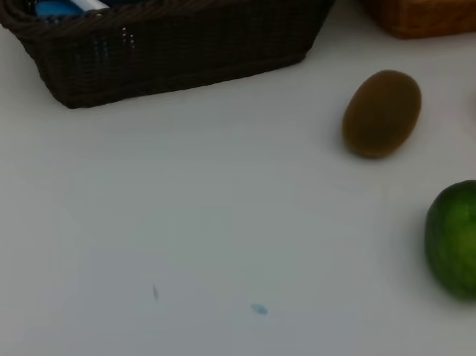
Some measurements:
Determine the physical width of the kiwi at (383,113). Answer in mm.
54 mm
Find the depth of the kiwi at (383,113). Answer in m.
Estimated at 0.464 m.
